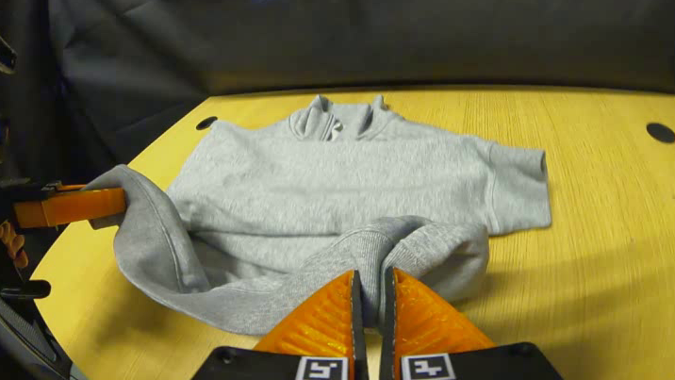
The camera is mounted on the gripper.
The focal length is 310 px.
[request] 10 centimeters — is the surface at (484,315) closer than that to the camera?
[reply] No.
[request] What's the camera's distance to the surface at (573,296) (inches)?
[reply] 6.9 inches.
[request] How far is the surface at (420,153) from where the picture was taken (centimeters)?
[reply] Looks like 31.1 centimeters.
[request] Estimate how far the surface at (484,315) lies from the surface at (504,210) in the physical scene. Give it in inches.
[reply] 4.3 inches
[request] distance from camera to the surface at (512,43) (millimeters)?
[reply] Approximately 366 millimeters.
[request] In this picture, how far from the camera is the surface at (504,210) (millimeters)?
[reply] Somewhere near 245 millimeters.
